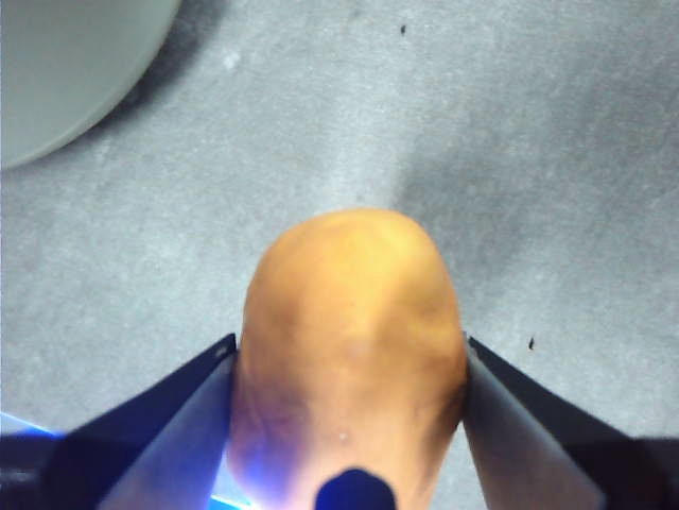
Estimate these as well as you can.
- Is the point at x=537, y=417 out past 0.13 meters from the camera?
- No.
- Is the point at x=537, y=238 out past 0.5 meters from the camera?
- No.
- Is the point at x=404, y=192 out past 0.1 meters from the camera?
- Yes.
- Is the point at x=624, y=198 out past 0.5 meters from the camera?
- No.
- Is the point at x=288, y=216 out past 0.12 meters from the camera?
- Yes.
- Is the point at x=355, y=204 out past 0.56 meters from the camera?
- No.
